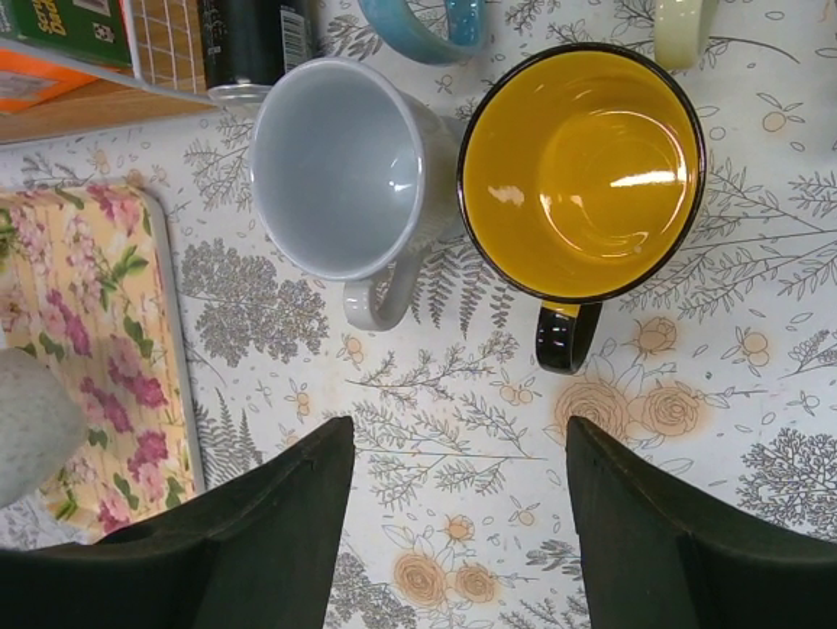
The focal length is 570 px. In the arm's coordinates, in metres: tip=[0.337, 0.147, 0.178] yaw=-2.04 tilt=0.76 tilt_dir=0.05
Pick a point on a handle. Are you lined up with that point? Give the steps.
Handle: pixel (565, 325)
Going straight down, the gripper lands at: (555, 356)
Error right in the image ≈ 0.004 m
Error up in the image ≈ 0.013 m
Image right, in the arm's axes = (cos(yaw), sin(yaw)) = (cos(-2.04), sin(-2.04)) = (-0.452, -0.892)
Image up, in the arm's axes = (-sin(yaw), cos(yaw)) = (0.892, -0.452)
Move = error right · image right + error up · image up = 0.004 · (-0.452, -0.892) + 0.013 · (0.892, -0.452) = (0.010, -0.009) m
Target = tip + move = (0.337, 0.147) + (0.010, -0.009) = (0.347, 0.138) m
Length of the move = √(0.010² + (-0.009)²) = 0.013 m
Lined up (within 0.02 m)? 0.013 < 0.02, so yes
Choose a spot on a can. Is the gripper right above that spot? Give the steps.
Can: pixel (255, 39)
Going straight down, the gripper lands at: (555, 356)
Error right in the image ≈ -0.165 m
Error up in the image ≈ 0.142 m
Image right, in the arm's axes = (cos(yaw), sin(yaw)) = (cos(-2.04), sin(-2.04)) = (-0.452, -0.892)
Image up, in the arm's axes = (-sin(yaw), cos(yaw)) = (0.892, -0.452)
Move = error right · image right + error up · image up = -0.165 · (-0.452, -0.892) + 0.142 · (0.892, -0.452) = (0.201, 0.083) m
Target = tip + move = (0.337, 0.147) + (0.201, 0.083) = (0.538, 0.230) m
Length of the move = √(0.201² + 0.083²) = 0.217 m
Lined up (within 0.02 m)? 0.217 ≥ 0.02, so no
